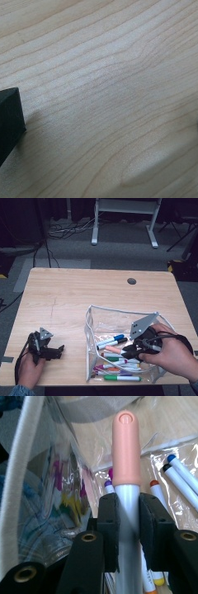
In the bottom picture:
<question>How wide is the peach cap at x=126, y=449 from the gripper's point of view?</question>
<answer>1.8 cm.</answer>
